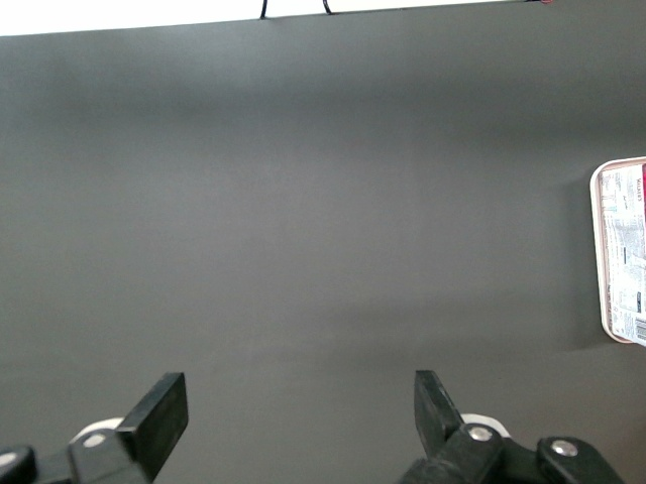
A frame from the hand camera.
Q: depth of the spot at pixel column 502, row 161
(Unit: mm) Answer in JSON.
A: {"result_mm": 563}
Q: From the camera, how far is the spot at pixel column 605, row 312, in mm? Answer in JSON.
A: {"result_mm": 564}
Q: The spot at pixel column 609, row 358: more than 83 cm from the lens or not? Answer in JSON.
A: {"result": false}
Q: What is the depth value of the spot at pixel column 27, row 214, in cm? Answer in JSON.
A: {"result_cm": 57.3}
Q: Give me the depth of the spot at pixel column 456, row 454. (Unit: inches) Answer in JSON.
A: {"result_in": 3.4}
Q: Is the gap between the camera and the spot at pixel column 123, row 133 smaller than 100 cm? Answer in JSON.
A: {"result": true}
